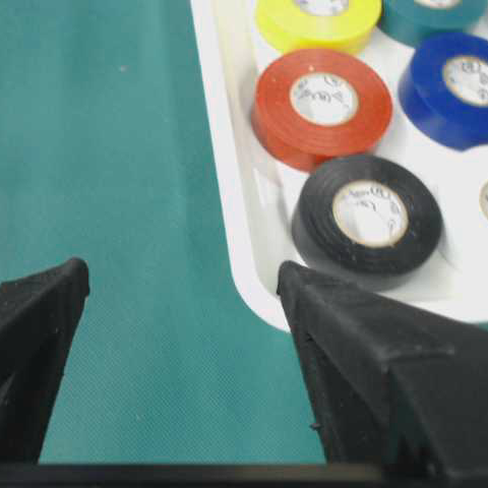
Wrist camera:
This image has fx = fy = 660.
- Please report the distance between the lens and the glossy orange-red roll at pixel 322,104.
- 14.8 inches
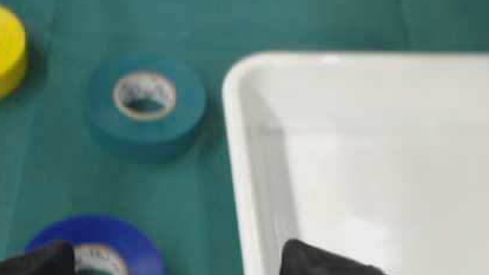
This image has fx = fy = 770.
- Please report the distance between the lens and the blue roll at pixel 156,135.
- 17.0 inches
